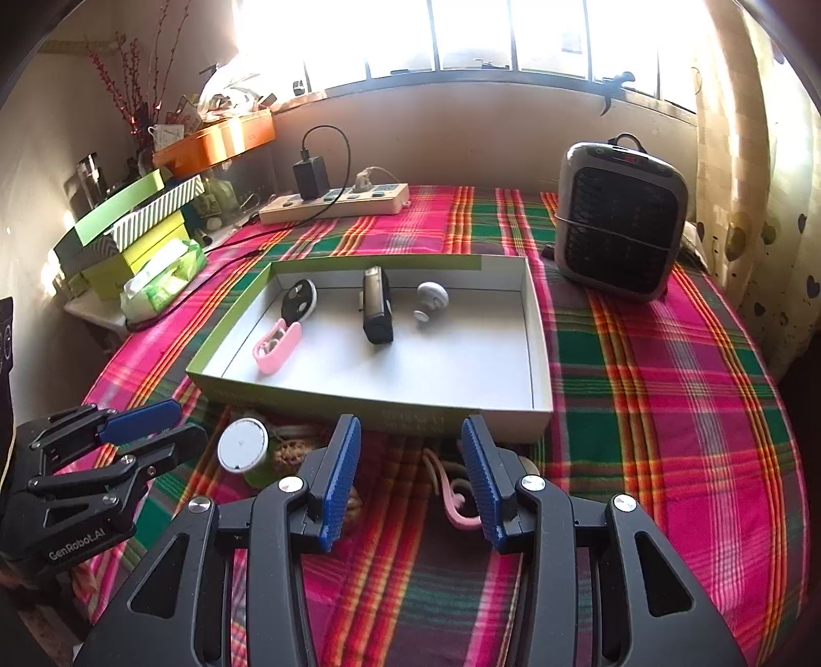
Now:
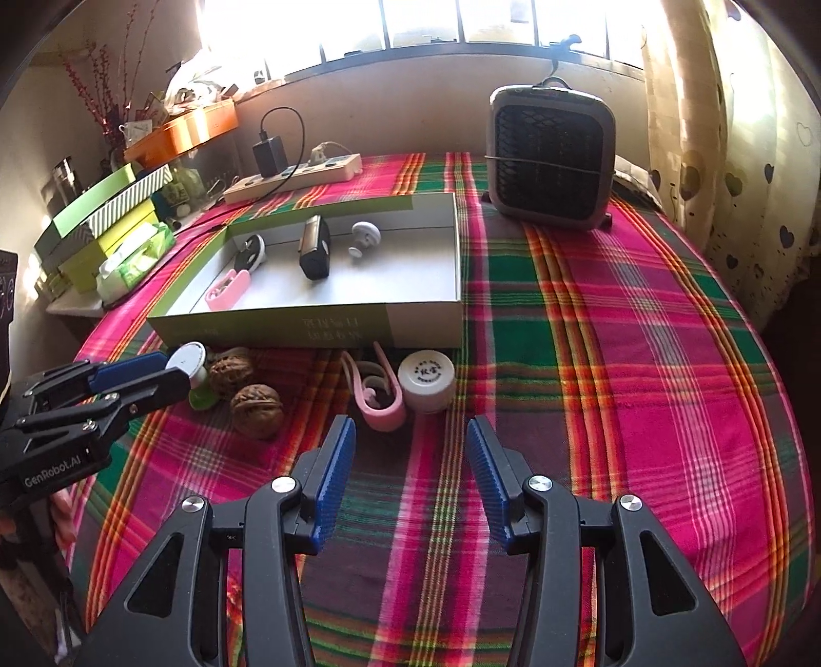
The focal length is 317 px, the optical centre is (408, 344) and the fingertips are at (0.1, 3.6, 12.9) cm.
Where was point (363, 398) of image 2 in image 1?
[453, 505]
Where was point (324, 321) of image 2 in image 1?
[406, 416]
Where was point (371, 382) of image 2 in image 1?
[458, 486]
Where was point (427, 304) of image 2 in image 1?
[519, 413]
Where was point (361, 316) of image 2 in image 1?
[449, 417]
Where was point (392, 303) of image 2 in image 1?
[485, 411]
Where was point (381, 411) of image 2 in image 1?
[472, 519]
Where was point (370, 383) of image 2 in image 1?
[457, 486]
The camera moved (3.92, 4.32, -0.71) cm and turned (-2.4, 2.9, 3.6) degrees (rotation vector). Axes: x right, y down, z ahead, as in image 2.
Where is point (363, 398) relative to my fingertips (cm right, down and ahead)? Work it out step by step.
Same point in image 1: (453, 505)
Lens distortion: too large to triangulate
Depth ~ 14.3 cm
Right of the camera = (x - centre x) * depth / focal length = (363 - 408) * 14.3 / 317 = -2.0 cm
Down from the camera = (y - centre y) * depth / focal length = (398 - 344) * 14.3 / 317 = 2.4 cm
From the fingertips = (right, down, depth) - fingertips = (-2.0, 2.4, 14.3) - (0.1, 3.6, 12.9) = (-2.1, -1.2, 1.4) cm
Between the fingers? no
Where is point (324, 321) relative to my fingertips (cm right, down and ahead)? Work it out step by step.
Same point in image 1: (406, 416)
Lens distortion: small
Without the rotation = (406, 416) rotated by (2.4, -2.9, -3.6) degrees = (394, 403)
Shift in y = 403 - 321 = 82 px
Pixels from centre = 403 - 344 = 59 px
Depth = (focal length * move down - pixels from centre * move ahead) / shift = (317 * 4.32 - 59 * (-0.71)) / 82 = (1369.44 - (-41.89)) / 82 = 1411.33 / 82 = 17.2 cm
Right of the camera ~ -4.7 cm
Down from the camera ~ -1.3 cm
From the fingertips = (right, down, depth) - fingertips = (-4.7, -1.3, 17.2) - (0.1, 3.6, 12.9) = (-4.8, -4.9, 4.3) cm
Between the fingers? no
